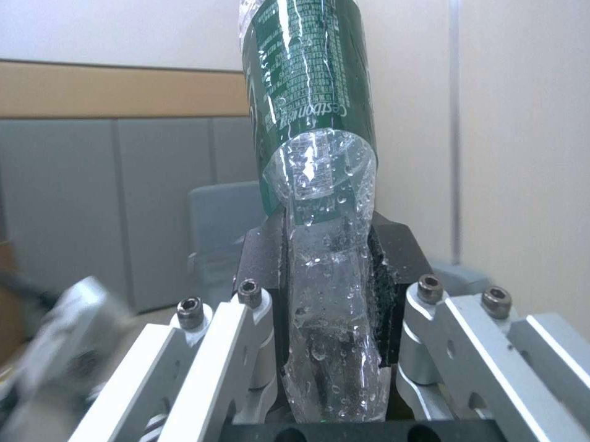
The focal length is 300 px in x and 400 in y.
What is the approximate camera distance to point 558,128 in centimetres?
59.4

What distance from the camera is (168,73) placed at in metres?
1.510

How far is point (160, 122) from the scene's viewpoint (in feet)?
5.021

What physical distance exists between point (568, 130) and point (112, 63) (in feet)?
5.638

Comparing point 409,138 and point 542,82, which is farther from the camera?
point 409,138

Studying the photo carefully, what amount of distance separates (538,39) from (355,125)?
29.20 inches

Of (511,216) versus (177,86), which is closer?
(511,216)

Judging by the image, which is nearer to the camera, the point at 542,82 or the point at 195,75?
the point at 542,82

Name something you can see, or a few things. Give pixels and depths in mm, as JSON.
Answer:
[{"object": "bottle", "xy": [313, 128], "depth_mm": 113}]

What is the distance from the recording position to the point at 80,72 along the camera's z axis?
4.714 feet

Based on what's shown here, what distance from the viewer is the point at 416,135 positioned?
90.3 centimetres

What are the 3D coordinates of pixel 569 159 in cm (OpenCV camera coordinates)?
(54.0, -9.0, 58.2)

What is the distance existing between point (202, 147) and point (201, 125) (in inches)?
3.26

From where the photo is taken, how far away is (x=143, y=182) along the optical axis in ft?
5.103

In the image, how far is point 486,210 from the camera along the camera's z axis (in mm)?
754

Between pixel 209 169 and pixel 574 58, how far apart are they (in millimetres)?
1406

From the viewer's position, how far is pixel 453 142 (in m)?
0.804

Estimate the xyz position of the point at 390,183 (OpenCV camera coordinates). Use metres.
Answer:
(0.322, -0.095, 1.009)
